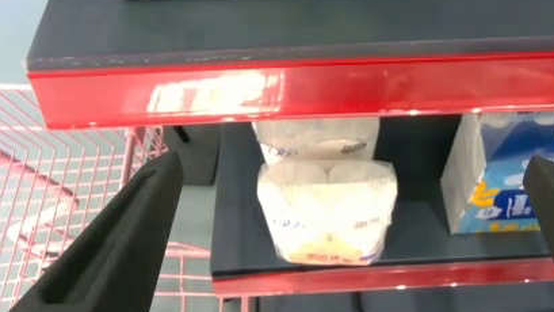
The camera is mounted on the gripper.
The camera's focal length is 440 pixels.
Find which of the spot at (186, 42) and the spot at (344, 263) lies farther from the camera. The spot at (344, 263)
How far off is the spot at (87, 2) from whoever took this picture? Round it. Approximately 33 cm
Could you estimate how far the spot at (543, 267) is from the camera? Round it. Approximately 59 cm
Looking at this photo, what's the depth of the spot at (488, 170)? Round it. Approximately 47 cm
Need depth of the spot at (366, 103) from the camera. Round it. Approximately 28 cm
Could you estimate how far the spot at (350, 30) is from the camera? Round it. Approximately 28 cm
